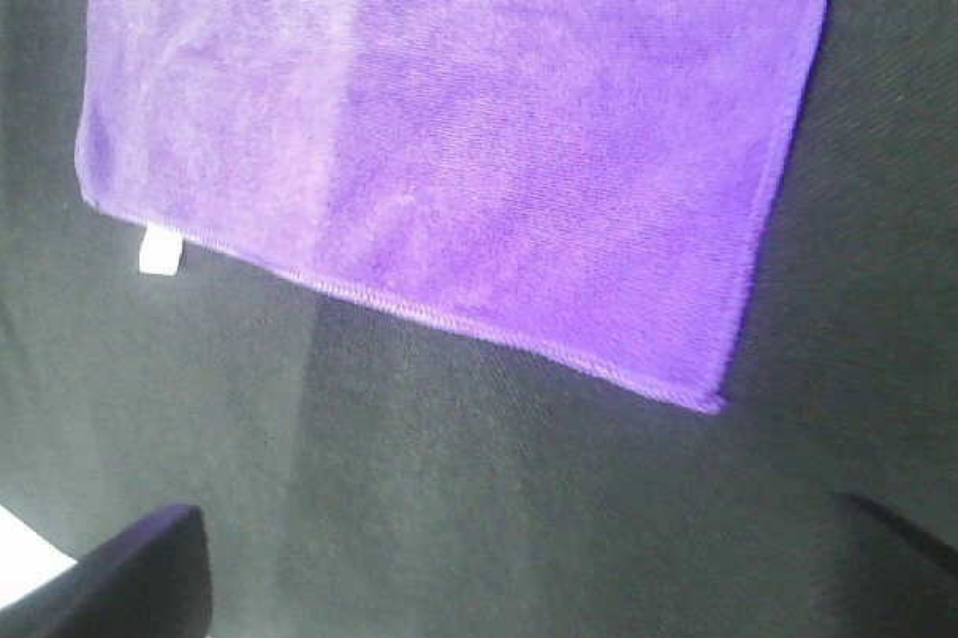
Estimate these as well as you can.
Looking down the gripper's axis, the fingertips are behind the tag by 24.7 centimetres.
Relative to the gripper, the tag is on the left.
